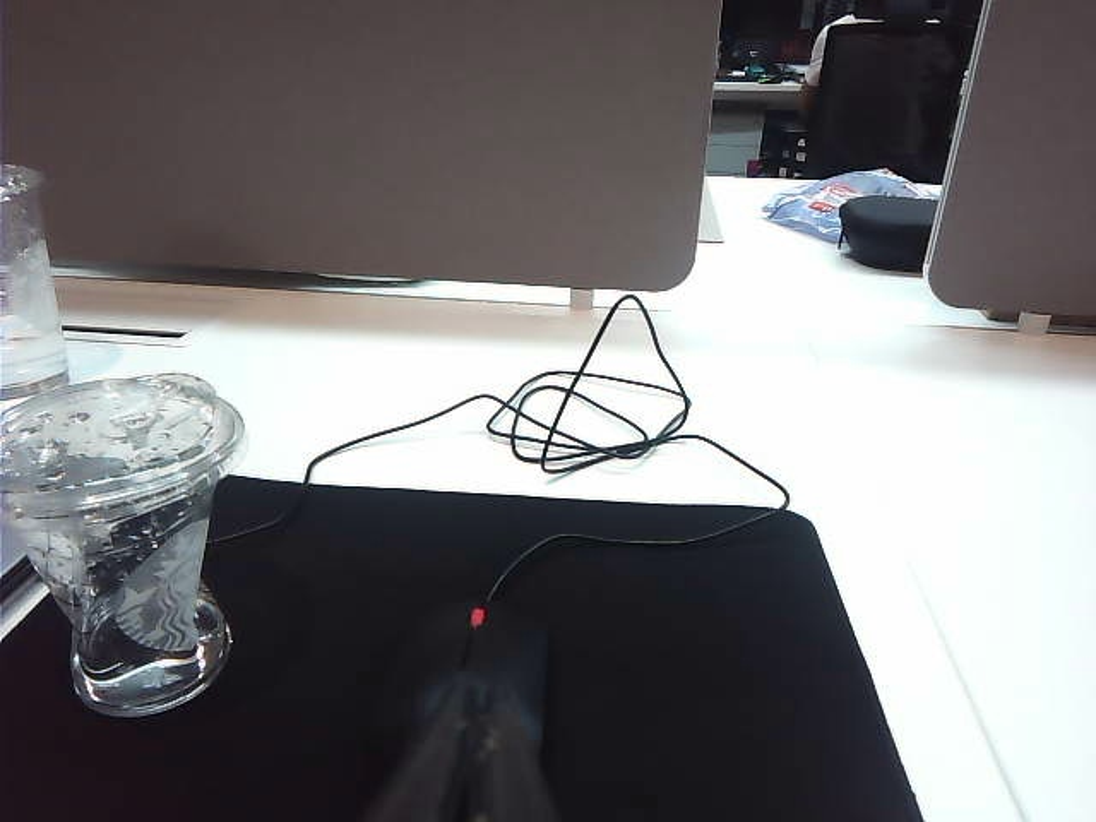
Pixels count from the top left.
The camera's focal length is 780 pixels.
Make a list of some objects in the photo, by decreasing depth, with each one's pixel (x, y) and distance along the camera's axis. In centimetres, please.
- black office chair: [887, 96]; 269.4 cm
- plastic bag: [812, 208]; 104.0 cm
- black case: [881, 232]; 85.7 cm
- gray partition panel: [507, 141]; 66.1 cm
- gray partition panel: [1014, 232]; 65.4 cm
- clear glass: [33, 360]; 52.9 cm
- black mouse pad: [728, 677]; 31.6 cm
- black computer mouse: [495, 649]; 29.2 cm
- clear plastic cup: [107, 487]; 24.2 cm

